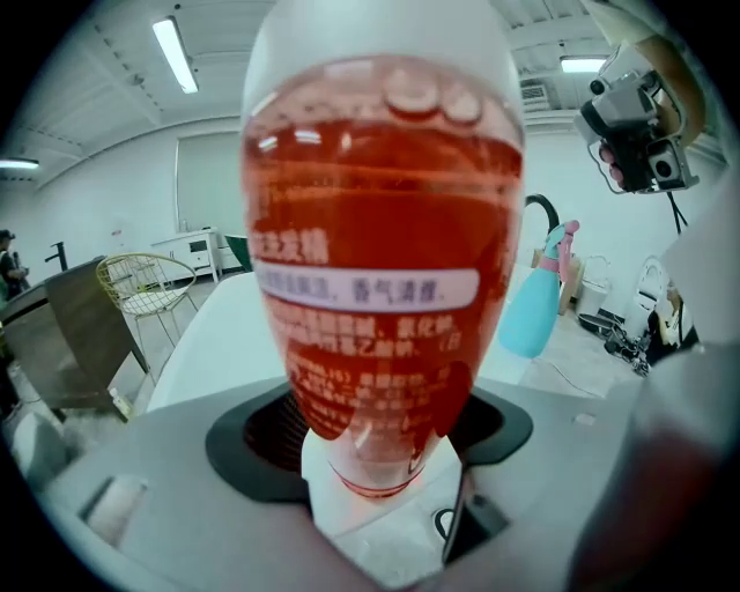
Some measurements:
### Measure how much further back the spot at pixel (x=248, y=254) is relative to the spot at pixel (x=241, y=291). (in cm)
159

### In this photo, does the spot at pixel (x=230, y=208) lie less than 380 centimeters from the point the shot was taken from? (yes/no)
Yes

### From where this photo was taken, how far away is the spot at pixel (x=221, y=208) in cm?
214

### Estimate the camera's range to the spot at pixel (x=234, y=300). (in cm)
44

### Give me the depth of the spot at pixel (x=236, y=283). (in cm)
52

### In this picture, how far from the camera is the spot at pixel (x=220, y=249) in cm?
229

